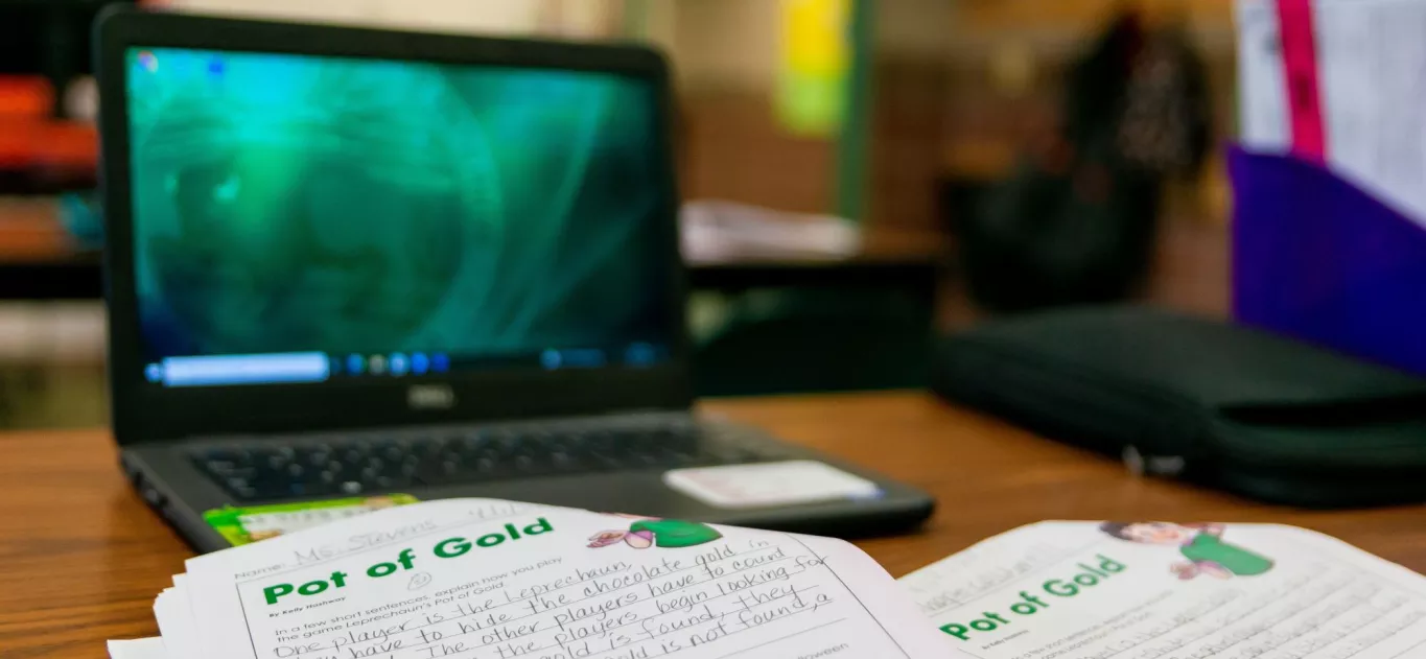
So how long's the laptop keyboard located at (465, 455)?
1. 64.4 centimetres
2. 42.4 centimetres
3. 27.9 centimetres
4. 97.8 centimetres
3. 27.9 centimetres
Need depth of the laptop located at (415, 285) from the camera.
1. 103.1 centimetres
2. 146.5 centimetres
1. 103.1 centimetres
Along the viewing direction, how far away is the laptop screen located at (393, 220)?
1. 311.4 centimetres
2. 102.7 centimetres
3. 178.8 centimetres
2. 102.7 centimetres
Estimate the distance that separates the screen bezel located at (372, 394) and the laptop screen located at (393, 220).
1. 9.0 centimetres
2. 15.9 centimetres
1. 9.0 centimetres
